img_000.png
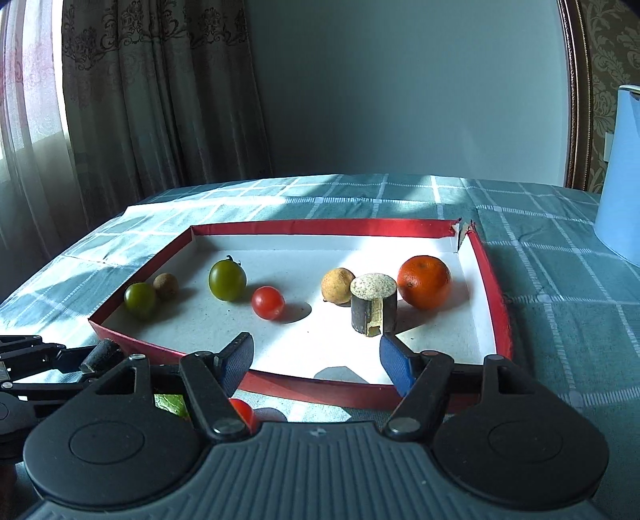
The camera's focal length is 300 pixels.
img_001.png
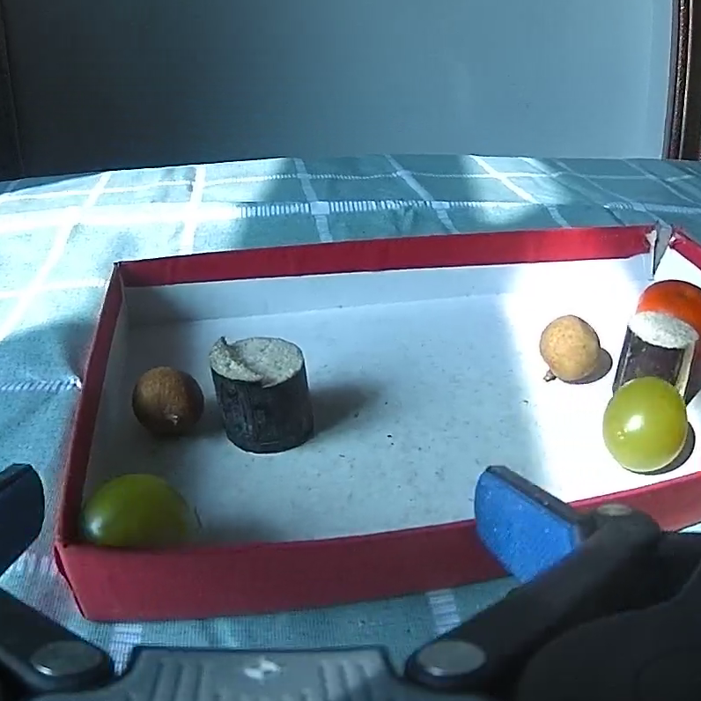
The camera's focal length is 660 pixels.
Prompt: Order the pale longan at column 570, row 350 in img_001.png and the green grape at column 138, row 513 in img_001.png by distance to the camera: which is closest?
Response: green grape

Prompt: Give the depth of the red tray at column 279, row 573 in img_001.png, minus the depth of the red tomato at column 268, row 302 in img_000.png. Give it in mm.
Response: -67

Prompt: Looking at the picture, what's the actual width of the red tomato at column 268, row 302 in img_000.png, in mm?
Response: 27

